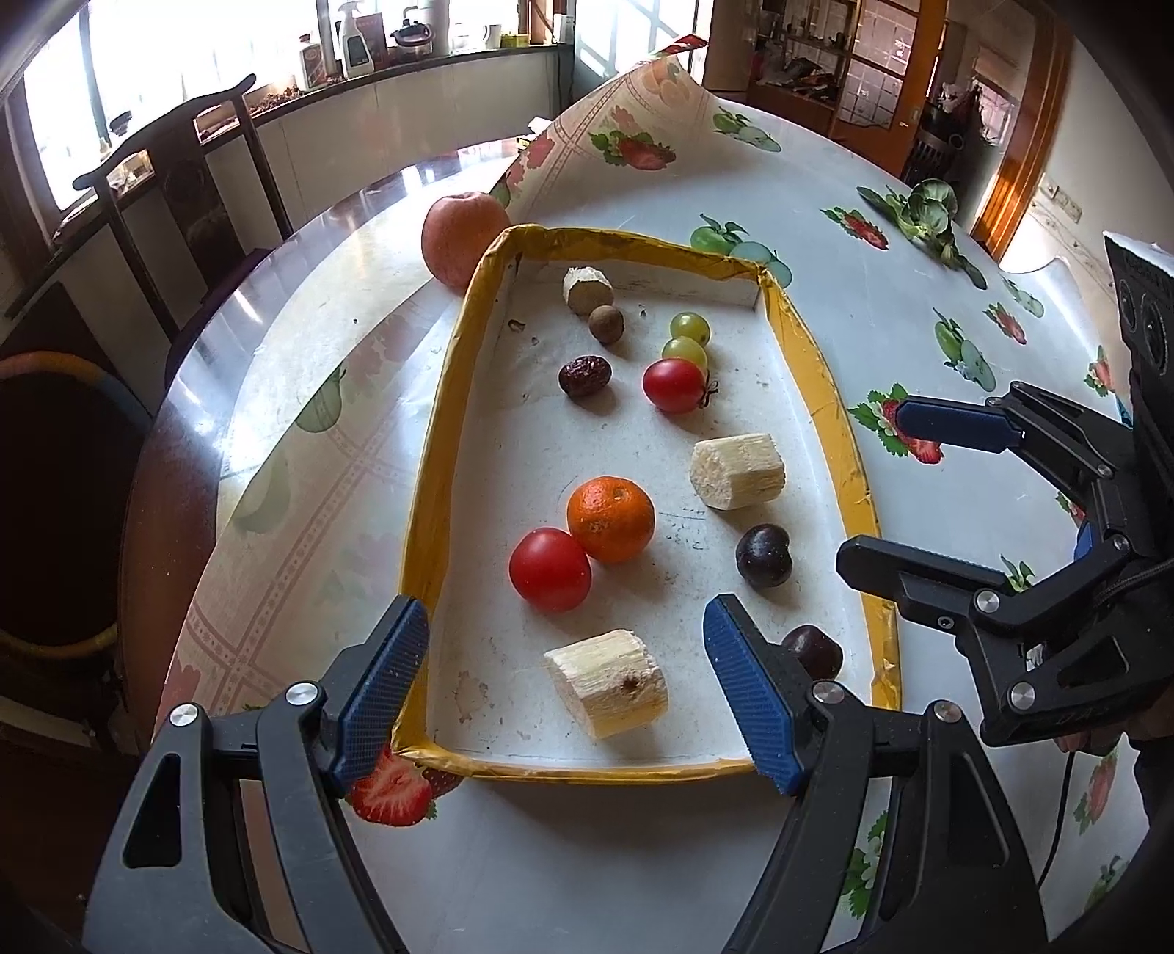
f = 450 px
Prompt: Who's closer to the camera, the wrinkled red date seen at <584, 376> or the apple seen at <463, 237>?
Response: The wrinkled red date.

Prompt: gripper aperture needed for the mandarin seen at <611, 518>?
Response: Approx. 3.3 centimeters.

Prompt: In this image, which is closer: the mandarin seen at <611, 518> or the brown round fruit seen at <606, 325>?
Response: The mandarin.

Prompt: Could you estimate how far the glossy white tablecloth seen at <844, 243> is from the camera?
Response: Approx. 34.2 centimeters.

